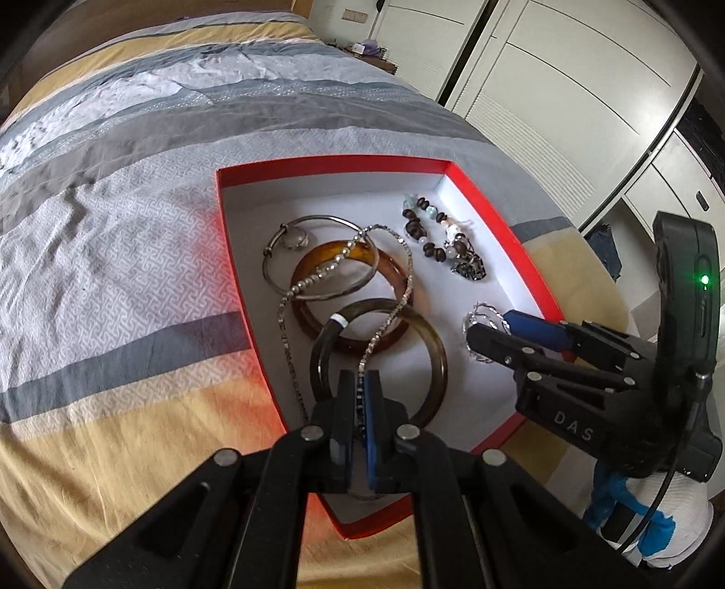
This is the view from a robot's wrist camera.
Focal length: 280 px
Operator: How far does the spot at 448,370 lie from the point of view of this shot in cm? Answer in a sentence.
Robot: The estimated depth of the spot at 448,370 from the camera is 16.5cm.
Operator: At what distance from the camera does the spot at 340,394 appear in cm? Answer in a sentence.
Robot: Measured from the camera, the spot at 340,394 is 10.1cm away.
Operator: How far does the spot at 222,138 sit from the spot at 340,394 in cm? Answer in a sentence.
Robot: Between the spot at 340,394 and the spot at 222,138, the distance is 25.8cm.
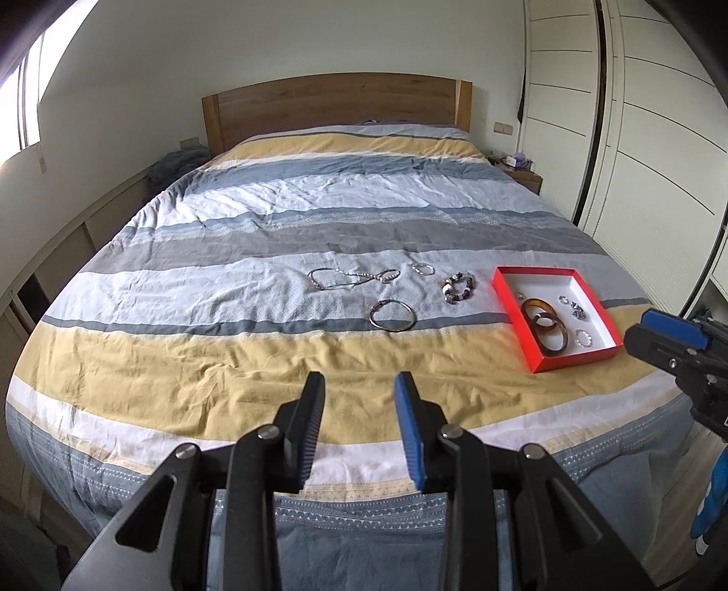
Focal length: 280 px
Operator: How far does the spot at 273,138 lie from the point of view of this shot in cm? Answer in a sentence.
Robot: The estimated depth of the spot at 273,138 from the camera is 133.0cm.
Operator: At what distance from the camera does the spot at 541,201 appear in cm? Answer in a sentence.
Robot: Measured from the camera, the spot at 541,201 is 85.2cm away.
Operator: How far does the spot at 170,104 sit from the spot at 201,109 in cm? Answer in a sentence.
Robot: Between the spot at 201,109 and the spot at 170,104, the distance is 28.0cm.
